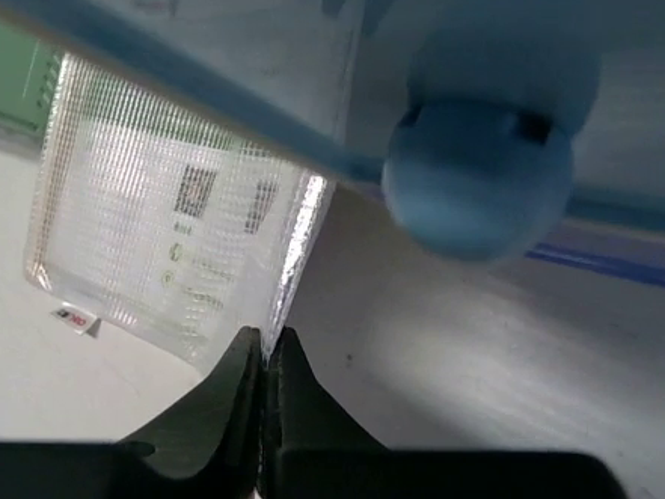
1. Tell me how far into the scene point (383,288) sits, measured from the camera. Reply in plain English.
I'd say 19.4 cm.
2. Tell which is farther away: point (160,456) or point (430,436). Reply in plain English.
Point (430,436) sits farther back.
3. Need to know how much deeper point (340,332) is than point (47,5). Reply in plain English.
Looks like 14.7 cm.
